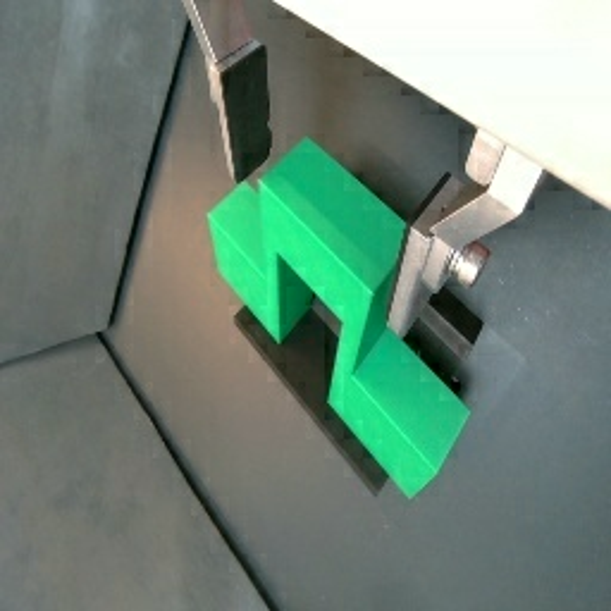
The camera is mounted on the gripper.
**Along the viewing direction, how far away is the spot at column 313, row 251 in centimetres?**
I'd say 15.1 cm.

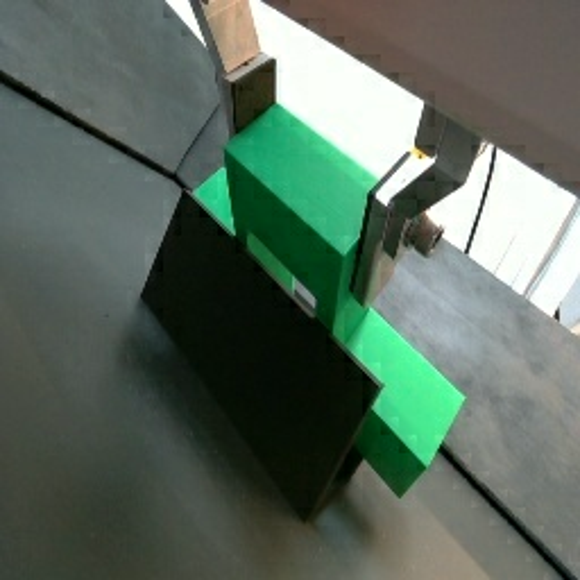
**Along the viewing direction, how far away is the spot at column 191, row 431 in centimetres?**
I'd say 13.2 cm.

